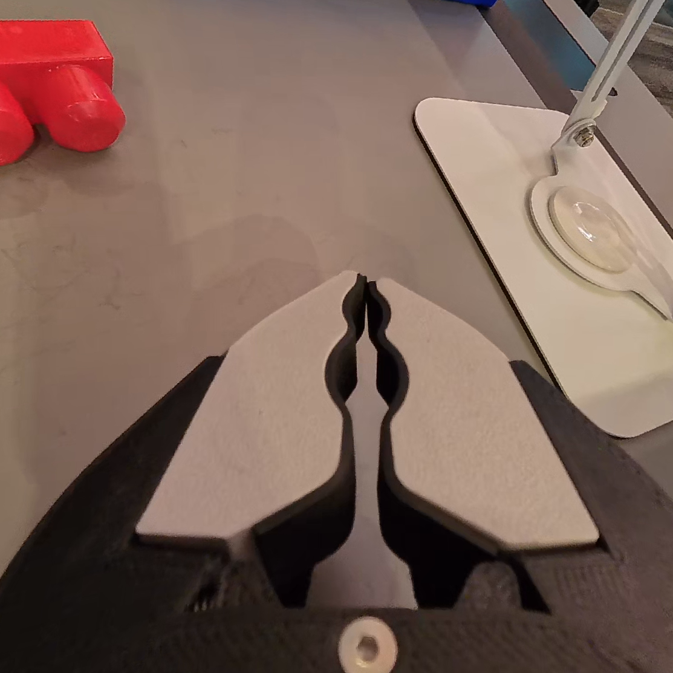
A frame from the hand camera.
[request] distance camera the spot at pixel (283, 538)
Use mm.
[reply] 69 millimeters
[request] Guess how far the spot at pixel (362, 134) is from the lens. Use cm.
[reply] 26.1 centimeters
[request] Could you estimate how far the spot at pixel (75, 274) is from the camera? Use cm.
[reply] 17.3 centimeters
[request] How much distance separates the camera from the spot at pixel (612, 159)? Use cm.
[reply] 34.0 centimeters
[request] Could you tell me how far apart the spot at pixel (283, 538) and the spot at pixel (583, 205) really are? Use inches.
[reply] 11.3 inches
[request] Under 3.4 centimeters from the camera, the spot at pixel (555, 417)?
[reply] Nope
